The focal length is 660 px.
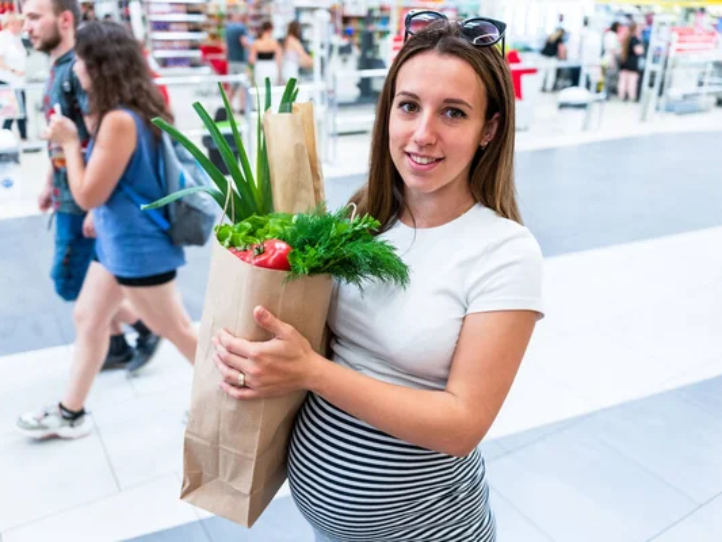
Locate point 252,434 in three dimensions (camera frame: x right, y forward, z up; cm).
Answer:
(-17, 107, -26)

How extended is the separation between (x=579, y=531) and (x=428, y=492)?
126 cm

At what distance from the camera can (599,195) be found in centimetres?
590

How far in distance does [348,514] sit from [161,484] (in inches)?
55.0

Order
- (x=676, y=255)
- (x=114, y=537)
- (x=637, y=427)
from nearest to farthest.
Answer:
(x=114, y=537), (x=637, y=427), (x=676, y=255)

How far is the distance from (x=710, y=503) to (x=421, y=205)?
1.82 m

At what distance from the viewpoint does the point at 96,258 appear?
242 centimetres

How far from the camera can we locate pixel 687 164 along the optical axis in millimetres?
7156

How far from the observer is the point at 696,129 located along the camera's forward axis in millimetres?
9263

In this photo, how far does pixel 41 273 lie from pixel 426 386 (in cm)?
355

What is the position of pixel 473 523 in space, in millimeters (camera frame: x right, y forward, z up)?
(208, 1217, -467)

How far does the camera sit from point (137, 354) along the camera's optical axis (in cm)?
301

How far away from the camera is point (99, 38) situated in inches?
83.4

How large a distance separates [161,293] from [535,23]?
438 inches

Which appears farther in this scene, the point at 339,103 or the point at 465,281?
the point at 339,103

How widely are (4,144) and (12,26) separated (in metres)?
1.91

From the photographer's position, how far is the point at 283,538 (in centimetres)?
207

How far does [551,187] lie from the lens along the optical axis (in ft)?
20.0

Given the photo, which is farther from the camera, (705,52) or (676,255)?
(705,52)

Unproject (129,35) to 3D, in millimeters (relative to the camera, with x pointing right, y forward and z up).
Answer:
(-760, 2192, 771)

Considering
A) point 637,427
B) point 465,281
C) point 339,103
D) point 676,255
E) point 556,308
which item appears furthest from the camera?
point 339,103

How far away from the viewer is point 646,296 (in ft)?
12.9

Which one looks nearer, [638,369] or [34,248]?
[638,369]
